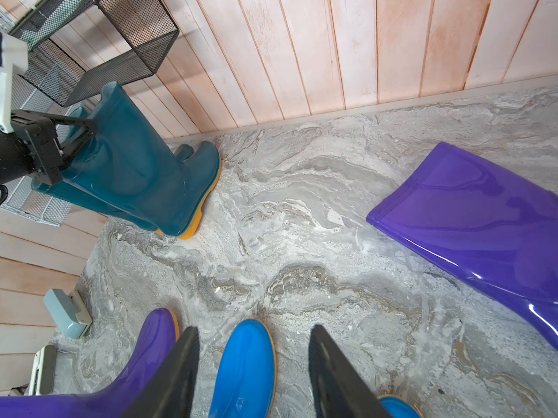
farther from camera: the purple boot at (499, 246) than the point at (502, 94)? No.
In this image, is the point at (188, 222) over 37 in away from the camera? No.
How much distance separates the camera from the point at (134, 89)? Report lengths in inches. 24 in or so.
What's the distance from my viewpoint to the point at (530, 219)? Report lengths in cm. About 29 cm from the camera.
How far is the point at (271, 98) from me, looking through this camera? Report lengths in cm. About 54 cm.
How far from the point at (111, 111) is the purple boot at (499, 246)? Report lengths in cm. Roughly 53 cm in a straight line.
